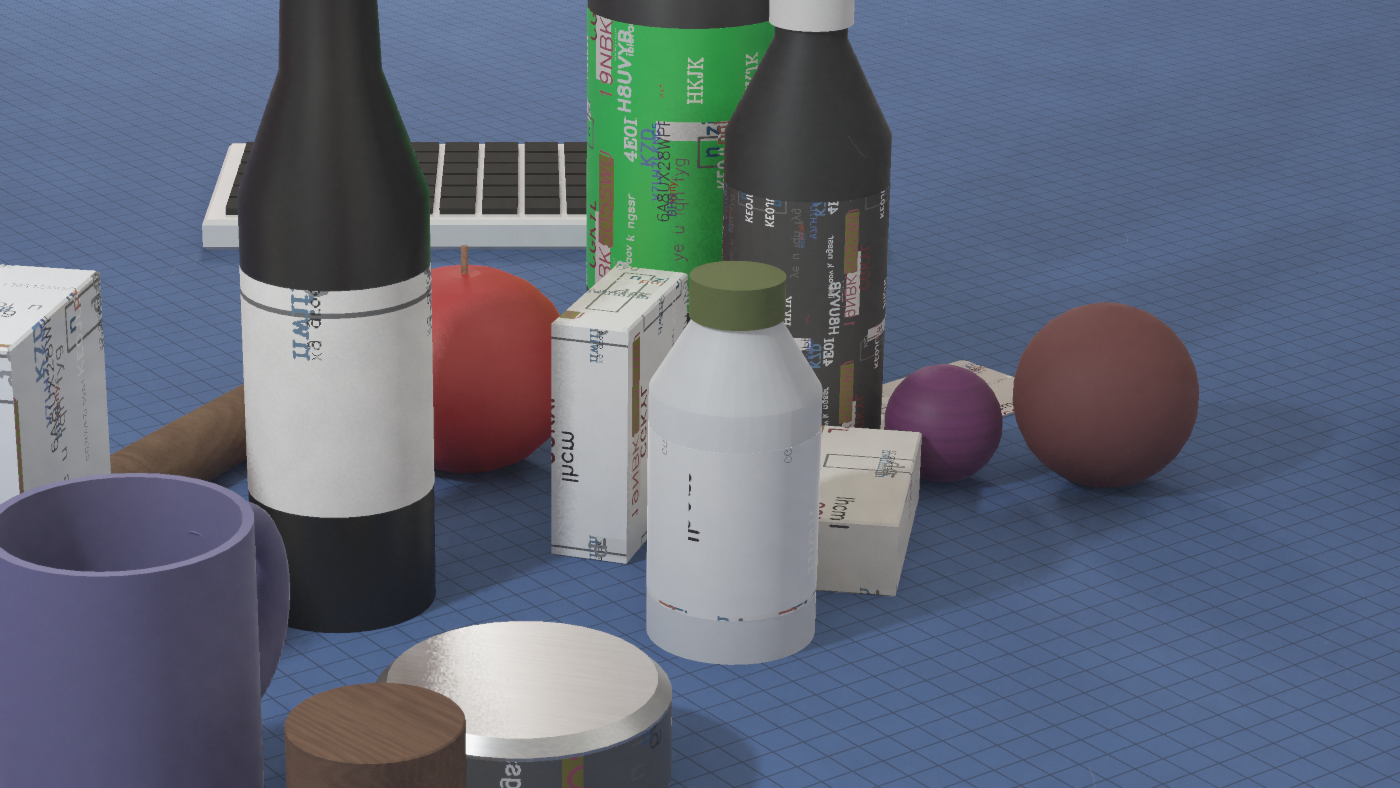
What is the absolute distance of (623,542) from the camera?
1.021 metres

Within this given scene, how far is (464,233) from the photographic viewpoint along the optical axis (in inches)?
53.13

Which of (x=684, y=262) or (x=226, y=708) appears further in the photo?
(x=684, y=262)

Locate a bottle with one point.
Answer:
(733, 476)

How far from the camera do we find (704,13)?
111.1cm

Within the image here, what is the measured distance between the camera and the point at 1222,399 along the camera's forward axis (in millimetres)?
1187

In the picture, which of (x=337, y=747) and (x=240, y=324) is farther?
(x=240, y=324)

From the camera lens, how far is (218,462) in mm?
1076

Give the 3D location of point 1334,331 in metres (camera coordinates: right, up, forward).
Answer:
(0.265, 0.026, 1.266)

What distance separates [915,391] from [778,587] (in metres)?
0.157

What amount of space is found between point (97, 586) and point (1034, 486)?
426 mm

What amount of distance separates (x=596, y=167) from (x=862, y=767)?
0.340m

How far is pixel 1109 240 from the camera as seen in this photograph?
1.382 metres

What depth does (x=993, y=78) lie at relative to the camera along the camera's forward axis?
1662 millimetres

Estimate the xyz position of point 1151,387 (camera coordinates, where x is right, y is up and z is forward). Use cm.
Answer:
(15.8, 0.2, 106.0)

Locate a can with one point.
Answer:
(549,704)

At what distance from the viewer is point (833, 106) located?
106.1 centimetres

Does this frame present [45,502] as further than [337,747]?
Yes

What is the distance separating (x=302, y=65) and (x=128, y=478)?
155 mm
